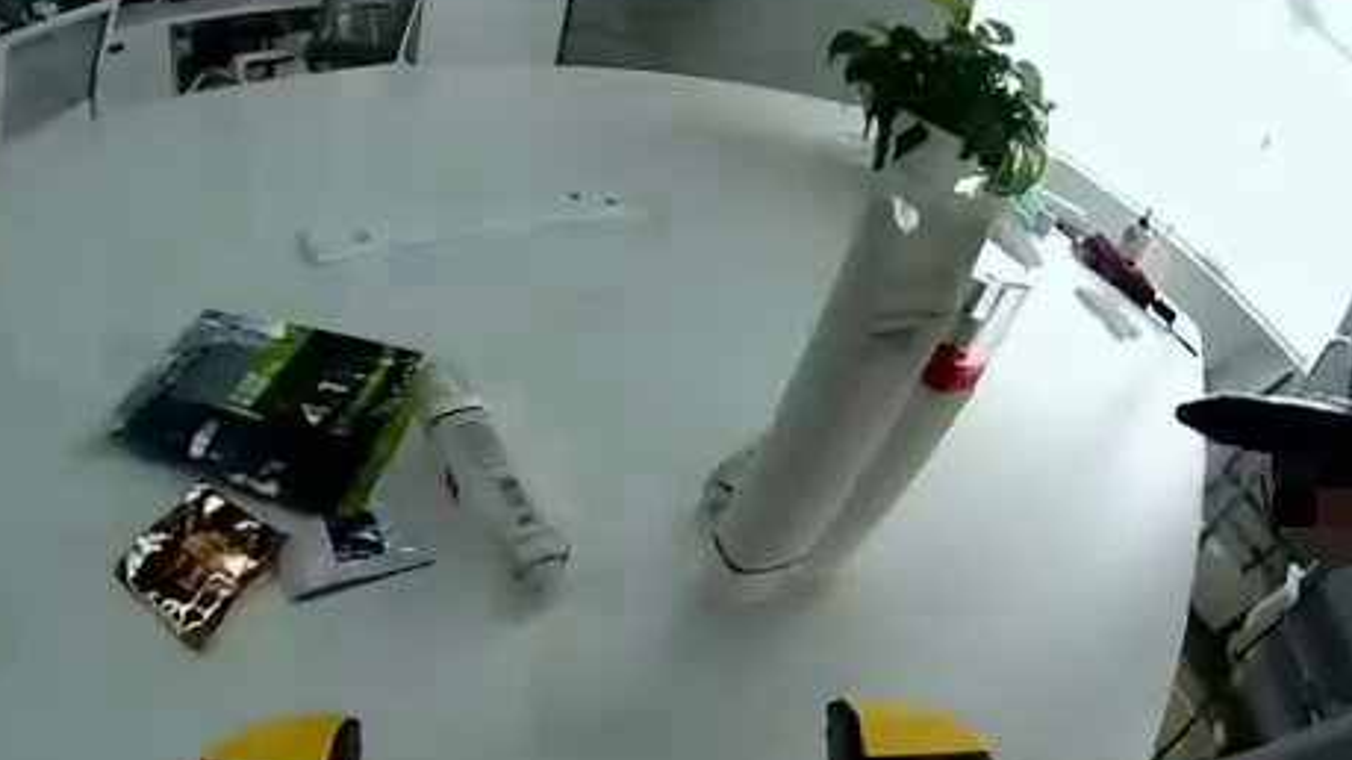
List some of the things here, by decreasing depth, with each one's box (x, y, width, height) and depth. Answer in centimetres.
- white plastic strip: [297, 191, 348, 74], 40.5 cm
- black green package: [112, 312, 309, 204], 28.3 cm
- white tube: [418, 359, 153, 233], 26.4 cm
- shiny brown packet: [115, 483, 171, 168], 21.7 cm
- white cylinder: [713, 133, 283, 441], 14.1 cm

